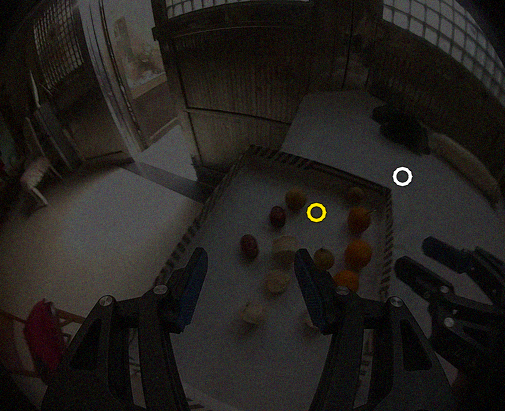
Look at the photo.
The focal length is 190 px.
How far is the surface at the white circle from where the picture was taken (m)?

0.287 metres

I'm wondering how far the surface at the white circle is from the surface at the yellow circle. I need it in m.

0.217 metres

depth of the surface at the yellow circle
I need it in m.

0.250 metres

